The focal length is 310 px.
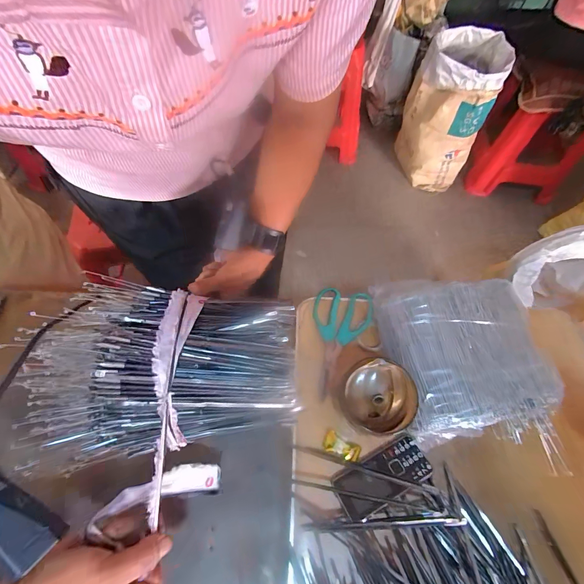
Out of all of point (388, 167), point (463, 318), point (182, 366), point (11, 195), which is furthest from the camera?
point (388, 167)

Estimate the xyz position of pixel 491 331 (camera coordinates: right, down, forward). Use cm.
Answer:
(27.8, 5.5, 42.7)

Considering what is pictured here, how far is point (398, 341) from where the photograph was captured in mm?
437

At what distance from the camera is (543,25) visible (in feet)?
3.65

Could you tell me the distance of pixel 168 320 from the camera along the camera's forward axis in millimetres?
333

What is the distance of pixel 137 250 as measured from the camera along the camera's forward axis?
1.884ft

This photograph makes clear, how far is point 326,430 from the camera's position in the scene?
1.396 ft

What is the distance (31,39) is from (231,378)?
10.63 inches

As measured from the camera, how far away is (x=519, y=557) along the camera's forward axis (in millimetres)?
368

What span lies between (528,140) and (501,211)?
34.9 centimetres

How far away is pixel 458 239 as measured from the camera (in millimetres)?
1385

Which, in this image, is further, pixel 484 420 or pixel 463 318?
pixel 463 318

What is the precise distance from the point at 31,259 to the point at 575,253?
1.40 metres

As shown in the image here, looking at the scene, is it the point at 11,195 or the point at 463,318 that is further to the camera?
the point at 11,195

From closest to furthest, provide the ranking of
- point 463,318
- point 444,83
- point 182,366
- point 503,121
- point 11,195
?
point 182,366 < point 463,318 < point 11,195 < point 444,83 < point 503,121

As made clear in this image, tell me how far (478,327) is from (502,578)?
0.947ft

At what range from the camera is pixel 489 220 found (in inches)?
56.43

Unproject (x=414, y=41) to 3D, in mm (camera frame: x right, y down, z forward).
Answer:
(528, -1084, 1328)

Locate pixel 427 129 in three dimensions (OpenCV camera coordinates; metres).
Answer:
(0.571, -0.684, 1.289)

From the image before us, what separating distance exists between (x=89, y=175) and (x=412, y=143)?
4.474 feet

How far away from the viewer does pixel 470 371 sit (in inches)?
15.80

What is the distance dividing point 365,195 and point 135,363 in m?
1.44

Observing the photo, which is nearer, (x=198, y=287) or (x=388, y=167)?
(x=198, y=287)
